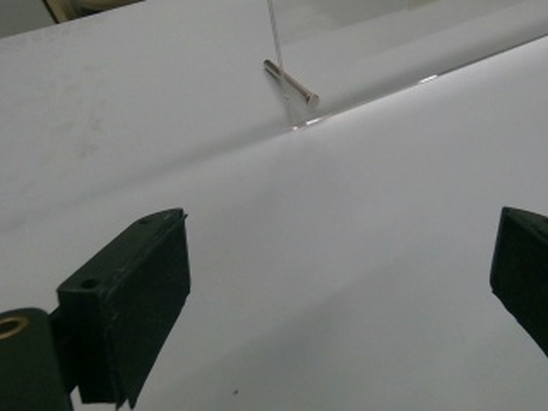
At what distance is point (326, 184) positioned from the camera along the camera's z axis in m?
0.187

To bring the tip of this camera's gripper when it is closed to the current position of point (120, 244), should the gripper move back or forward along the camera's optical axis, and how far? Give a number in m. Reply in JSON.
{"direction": "back", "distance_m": 0.032}

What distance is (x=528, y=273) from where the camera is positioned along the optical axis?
0.259 feet

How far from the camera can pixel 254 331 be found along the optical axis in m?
0.145

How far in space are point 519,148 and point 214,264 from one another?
0.169m

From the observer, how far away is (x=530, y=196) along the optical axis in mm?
170

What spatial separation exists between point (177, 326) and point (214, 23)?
25.2cm

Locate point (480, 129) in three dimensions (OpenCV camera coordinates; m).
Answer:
(0.116, -0.043, 0.201)

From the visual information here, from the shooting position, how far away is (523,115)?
20.4cm

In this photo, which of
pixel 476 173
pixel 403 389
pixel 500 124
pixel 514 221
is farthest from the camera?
pixel 500 124

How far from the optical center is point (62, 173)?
0.693ft

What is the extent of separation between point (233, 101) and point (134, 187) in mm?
83

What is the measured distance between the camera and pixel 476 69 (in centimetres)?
23.6

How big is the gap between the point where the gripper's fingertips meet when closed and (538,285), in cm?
5.4

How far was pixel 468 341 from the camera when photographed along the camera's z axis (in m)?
0.133

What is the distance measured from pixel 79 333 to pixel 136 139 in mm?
175

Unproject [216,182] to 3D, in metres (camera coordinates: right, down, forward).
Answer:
(-0.030, -0.012, 0.196)

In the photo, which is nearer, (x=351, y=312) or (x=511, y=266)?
(x=511, y=266)

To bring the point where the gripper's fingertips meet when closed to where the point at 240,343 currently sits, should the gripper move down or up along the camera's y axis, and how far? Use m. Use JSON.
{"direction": "down", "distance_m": 0.046}

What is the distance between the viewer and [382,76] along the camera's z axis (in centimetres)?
24.1

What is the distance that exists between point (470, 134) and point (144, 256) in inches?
7.45

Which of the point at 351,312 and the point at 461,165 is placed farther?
the point at 461,165

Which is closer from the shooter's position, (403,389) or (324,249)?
(403,389)

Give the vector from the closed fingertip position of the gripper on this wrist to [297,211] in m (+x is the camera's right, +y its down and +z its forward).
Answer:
(-0.007, -0.004, 0.067)

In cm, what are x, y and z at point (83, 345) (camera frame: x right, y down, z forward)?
(-3.3, 2.4, 6.7)

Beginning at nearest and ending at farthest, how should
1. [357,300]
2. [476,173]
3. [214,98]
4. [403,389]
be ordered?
1. [403,389]
2. [357,300]
3. [476,173]
4. [214,98]

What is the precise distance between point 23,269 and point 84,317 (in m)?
0.136
